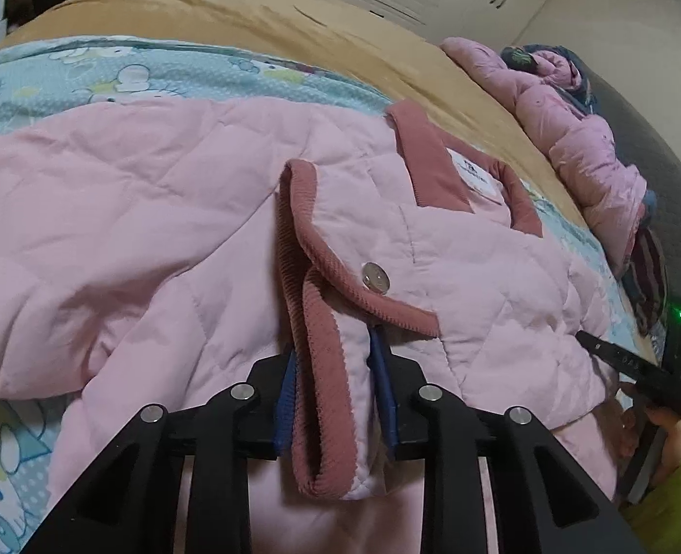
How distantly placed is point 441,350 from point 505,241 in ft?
0.387

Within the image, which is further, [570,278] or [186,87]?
[570,278]

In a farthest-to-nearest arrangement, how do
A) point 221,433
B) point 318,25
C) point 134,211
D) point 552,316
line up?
point 318,25 > point 552,316 > point 134,211 > point 221,433

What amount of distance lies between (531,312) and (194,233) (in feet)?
0.669

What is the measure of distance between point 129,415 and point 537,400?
7.76 inches

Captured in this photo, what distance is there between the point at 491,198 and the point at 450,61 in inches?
47.83

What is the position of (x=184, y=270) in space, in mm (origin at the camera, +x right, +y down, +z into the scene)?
(-62, -2, 108)

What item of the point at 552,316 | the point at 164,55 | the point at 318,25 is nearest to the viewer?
the point at 552,316

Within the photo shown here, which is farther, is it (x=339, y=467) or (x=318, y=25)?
(x=318, y=25)

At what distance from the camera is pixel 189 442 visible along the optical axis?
6.3 centimetres

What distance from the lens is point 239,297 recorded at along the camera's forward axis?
121mm

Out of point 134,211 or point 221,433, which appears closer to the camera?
point 221,433

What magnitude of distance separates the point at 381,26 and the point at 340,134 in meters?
1.065

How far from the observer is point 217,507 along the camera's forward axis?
43 mm

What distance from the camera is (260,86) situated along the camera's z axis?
0.246 meters

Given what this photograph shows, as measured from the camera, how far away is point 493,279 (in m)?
0.169

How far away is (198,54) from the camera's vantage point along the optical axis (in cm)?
23.8

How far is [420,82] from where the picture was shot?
1.680 ft

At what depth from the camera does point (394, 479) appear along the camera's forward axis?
0.100 metres

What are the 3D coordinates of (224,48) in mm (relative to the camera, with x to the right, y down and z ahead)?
(-136, -268, 260)

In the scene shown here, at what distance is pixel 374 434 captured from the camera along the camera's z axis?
0.324 ft

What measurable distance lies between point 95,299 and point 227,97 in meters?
0.222

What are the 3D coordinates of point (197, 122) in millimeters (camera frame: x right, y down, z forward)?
(-88, -94, 152)
